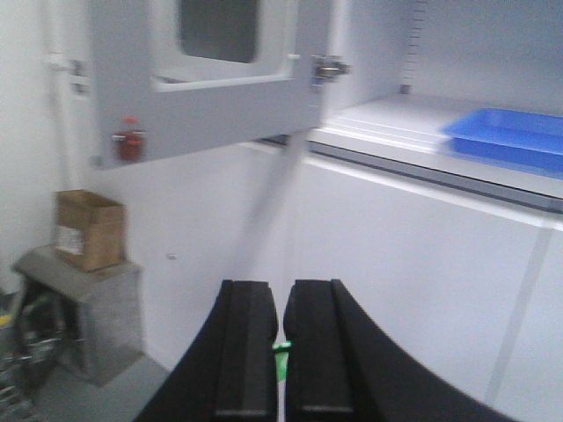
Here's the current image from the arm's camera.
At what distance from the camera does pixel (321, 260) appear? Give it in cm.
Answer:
88.3 cm.
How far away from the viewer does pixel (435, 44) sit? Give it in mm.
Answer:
1075 mm.
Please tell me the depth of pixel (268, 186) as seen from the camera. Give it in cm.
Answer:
92.2 cm.
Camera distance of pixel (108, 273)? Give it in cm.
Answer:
132.0 cm.
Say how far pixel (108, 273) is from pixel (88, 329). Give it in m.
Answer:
0.167 m.
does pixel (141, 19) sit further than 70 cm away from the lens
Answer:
Nope.
